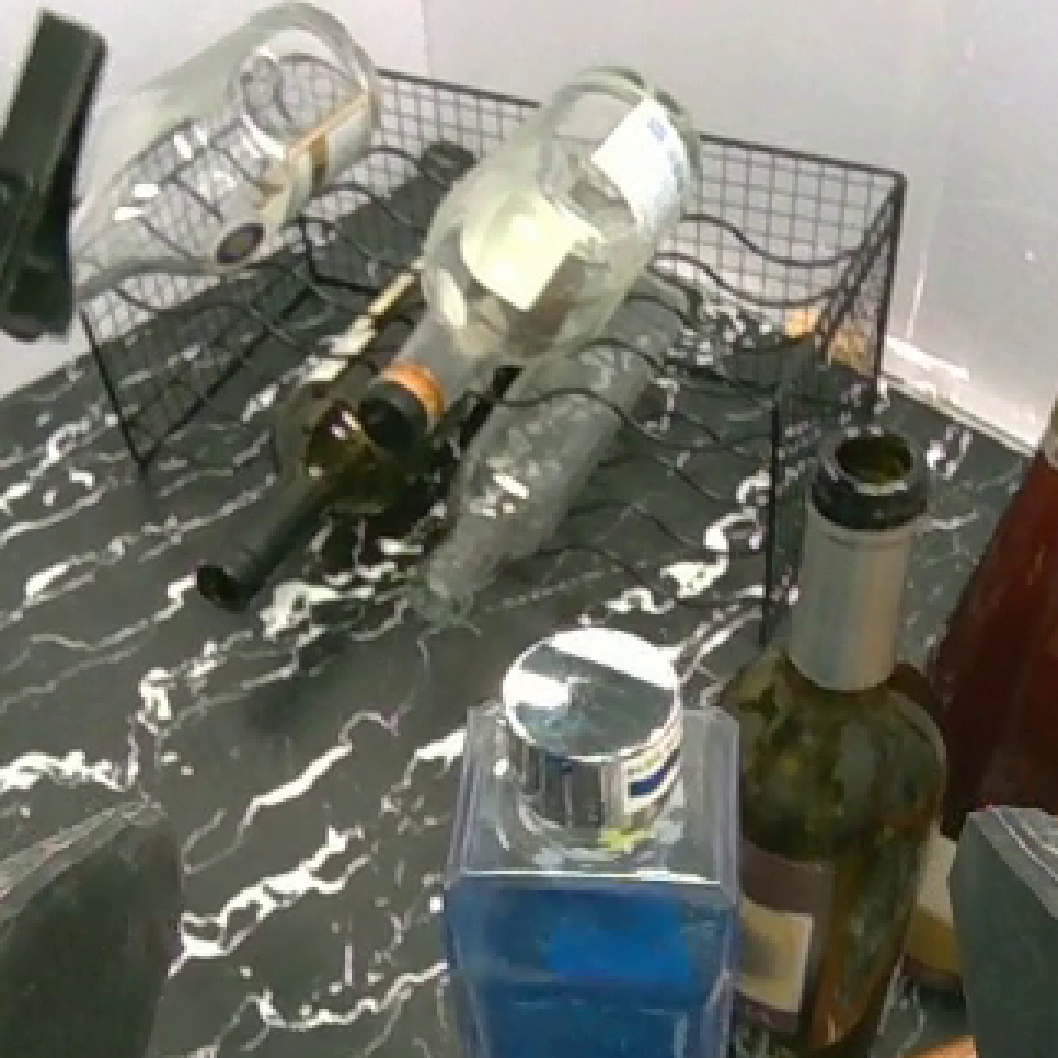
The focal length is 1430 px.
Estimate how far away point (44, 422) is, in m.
0.81
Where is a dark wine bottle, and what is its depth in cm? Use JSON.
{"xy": [839, 737], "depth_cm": 39.3}
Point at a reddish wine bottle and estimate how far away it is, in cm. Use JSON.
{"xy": [1033, 662], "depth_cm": 44.0}
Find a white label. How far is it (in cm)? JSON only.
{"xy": [645, 152], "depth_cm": 66.0}
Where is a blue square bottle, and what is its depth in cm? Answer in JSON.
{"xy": [596, 800], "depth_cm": 26.9}
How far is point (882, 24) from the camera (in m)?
0.74
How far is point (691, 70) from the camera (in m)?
0.84
